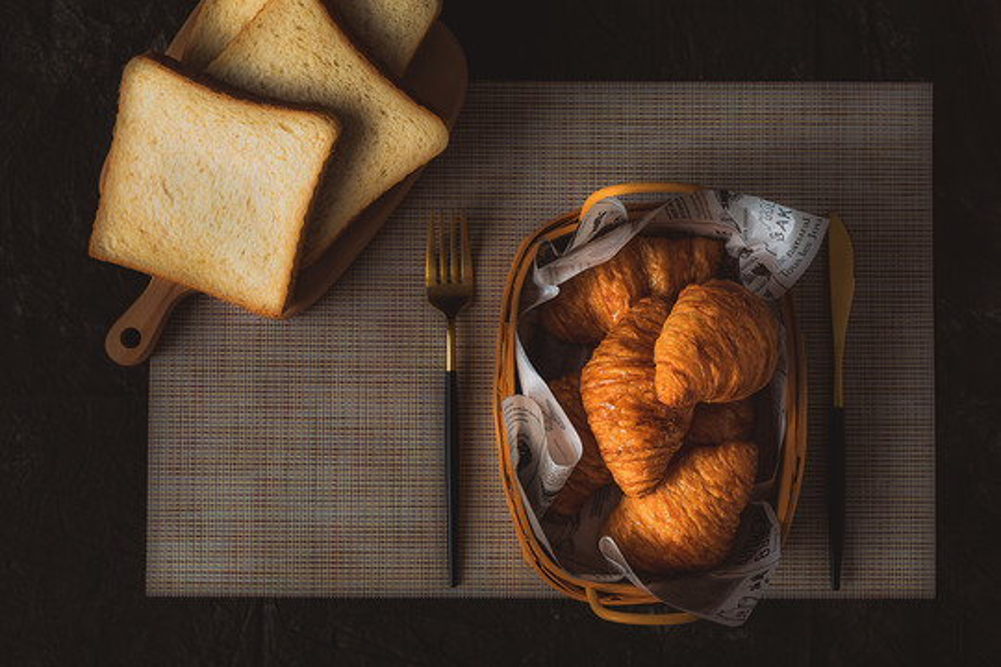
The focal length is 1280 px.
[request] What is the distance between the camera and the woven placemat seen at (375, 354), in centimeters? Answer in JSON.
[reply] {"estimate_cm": 74.8}
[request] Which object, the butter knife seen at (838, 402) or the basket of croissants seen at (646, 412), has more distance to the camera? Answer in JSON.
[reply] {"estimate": "butter knife"}
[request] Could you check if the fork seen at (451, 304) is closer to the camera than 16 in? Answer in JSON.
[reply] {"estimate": false}
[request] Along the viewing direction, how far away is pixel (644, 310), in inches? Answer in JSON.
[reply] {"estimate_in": 26.2}
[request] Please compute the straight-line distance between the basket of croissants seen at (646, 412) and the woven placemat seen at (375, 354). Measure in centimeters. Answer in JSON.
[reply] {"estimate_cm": 18.5}
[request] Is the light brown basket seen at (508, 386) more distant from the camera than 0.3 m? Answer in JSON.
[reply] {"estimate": true}
